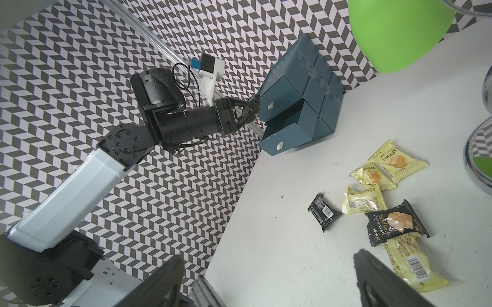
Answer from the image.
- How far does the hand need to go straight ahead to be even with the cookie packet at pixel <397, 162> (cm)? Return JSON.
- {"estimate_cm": 21.2}
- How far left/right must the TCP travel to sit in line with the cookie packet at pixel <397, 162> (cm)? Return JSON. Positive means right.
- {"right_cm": 24.4}
